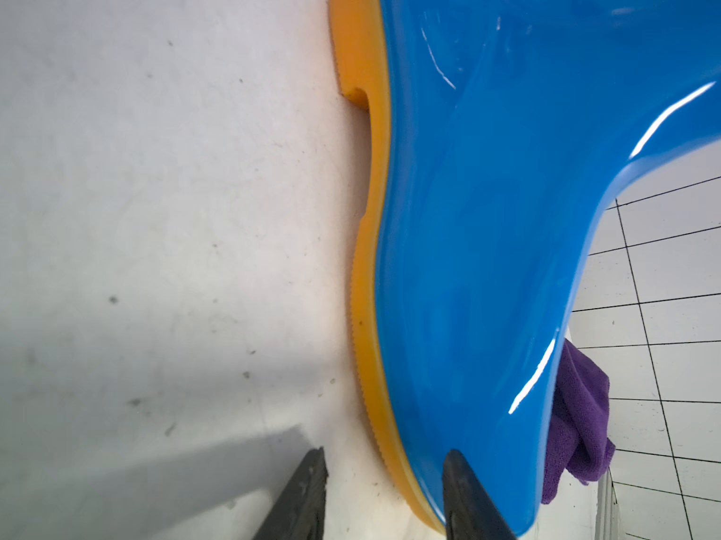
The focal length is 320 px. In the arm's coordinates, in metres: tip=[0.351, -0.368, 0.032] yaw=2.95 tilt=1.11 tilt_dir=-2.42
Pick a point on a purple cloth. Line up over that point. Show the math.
Purple cloth: at (581, 420)
Spot straight below the gripper: (338, 457)
Gap right in the image ~ 0.214 m
Gap up in the image ~ 0.001 m
Image right, in the arm's axes = (cos(yaw), sin(yaw)) = (cos(2.95), sin(2.95)) = (-0.982, 0.190)
Image up, in the arm's axes = (-sin(yaw), cos(yaw)) = (-0.190, -0.982)
Move = gap right * image right + gap up * image up = 0.214 * (-0.982, 0.190) + 0.001 * (-0.190, -0.982) = (-0.210, 0.040) m
Goal = tip + move = (0.351, -0.368) + (-0.210, 0.040) = (0.141, -0.328) m
Length of the move = sqrt((-0.210)**2 + 0.040**2) = 0.214 m
Lined up to begin with (within 0.02 m)? 0.214 >= 0.02, so no
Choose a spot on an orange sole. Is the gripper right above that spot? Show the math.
Orange sole: at (367, 293)
Spot straight below the gripper: (338, 457)
Gap right in the image ~ -0.006 m (measured in the arm's xy plane; from this camera angle, the point appears right of the landing spot)
Gap up in the image ~ 0.048 m
Image right, in the arm's axes = (cos(yaw), sin(yaw)) = (cos(2.95), sin(2.95)) = (-0.982, 0.190)
Image up, in the arm's axes = (-sin(yaw), cos(yaw)) = (-0.190, -0.982)
Move = gap right * image right + gap up * image up = -0.006 * (-0.982, 0.190) + 0.048 * (-0.190, -0.982) = (-0.003, -0.048) m
Goal = tip + move = (0.351, -0.368) + (-0.003, -0.048) = (0.348, -0.416) m
Length of the move = sqrt((-0.003)**2 + (-0.048)**2) = 0.048 m
Lined up (within 0.02 m)? 0.048 >= 0.02, so no
